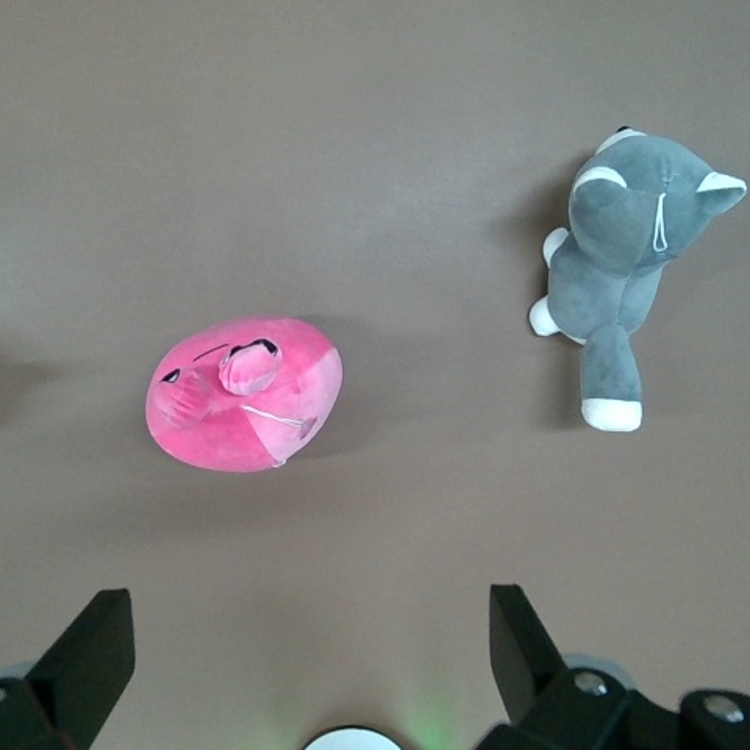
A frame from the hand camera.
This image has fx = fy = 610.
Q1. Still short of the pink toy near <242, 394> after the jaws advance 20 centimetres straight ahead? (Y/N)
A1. Y

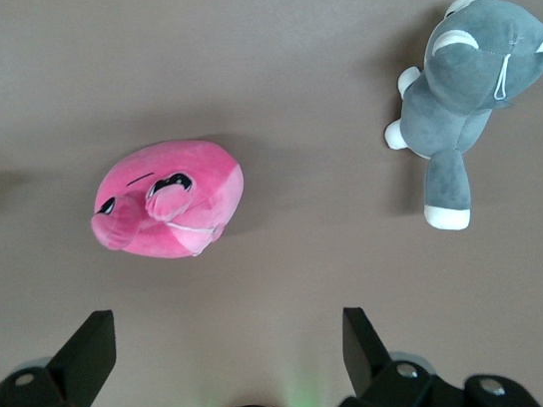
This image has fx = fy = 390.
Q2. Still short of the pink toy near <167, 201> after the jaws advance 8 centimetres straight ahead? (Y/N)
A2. Y

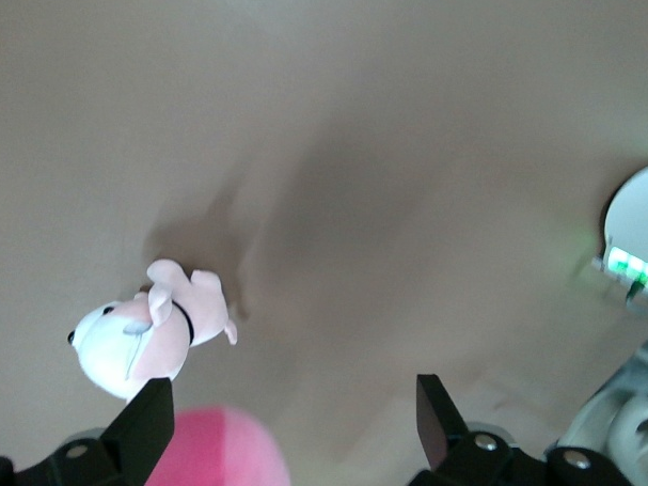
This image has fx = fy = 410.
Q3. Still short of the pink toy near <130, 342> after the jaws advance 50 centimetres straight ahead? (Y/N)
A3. N

